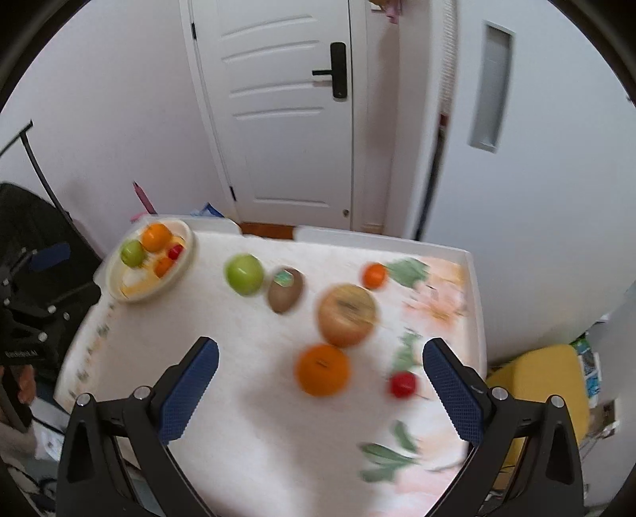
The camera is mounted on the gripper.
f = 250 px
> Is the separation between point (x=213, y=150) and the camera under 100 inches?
Yes
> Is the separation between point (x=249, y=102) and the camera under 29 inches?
No
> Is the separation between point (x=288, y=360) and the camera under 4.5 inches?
No
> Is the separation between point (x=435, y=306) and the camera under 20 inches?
Yes
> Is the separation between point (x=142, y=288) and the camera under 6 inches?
No
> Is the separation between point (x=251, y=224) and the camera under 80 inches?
Yes
